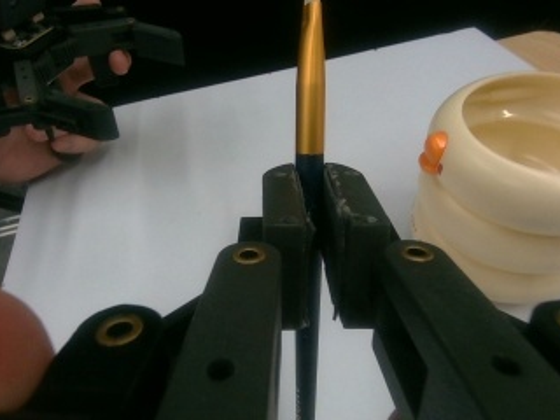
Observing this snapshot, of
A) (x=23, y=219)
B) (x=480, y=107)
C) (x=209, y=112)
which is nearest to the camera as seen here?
(x=480, y=107)

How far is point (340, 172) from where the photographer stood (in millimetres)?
103

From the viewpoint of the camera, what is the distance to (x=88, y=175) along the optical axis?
0.350 meters

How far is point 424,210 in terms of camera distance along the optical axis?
0.230 metres

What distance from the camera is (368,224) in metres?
0.078

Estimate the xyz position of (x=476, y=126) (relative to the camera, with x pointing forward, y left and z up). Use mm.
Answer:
(218, -113, 48)

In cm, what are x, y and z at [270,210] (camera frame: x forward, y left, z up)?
(8.6, 0.2, 0.0)

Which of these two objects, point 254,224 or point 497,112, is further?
point 497,112

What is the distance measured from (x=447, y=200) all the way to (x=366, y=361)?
9.9 cm

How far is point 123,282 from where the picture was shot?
26.9 cm

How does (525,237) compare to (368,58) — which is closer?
(525,237)

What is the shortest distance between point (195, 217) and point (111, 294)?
0.267 feet

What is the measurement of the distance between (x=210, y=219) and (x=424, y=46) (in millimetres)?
322

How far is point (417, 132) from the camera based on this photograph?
33.5 cm

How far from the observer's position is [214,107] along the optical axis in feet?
1.304

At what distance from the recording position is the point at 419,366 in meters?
0.065

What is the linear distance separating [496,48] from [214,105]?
1.022 feet
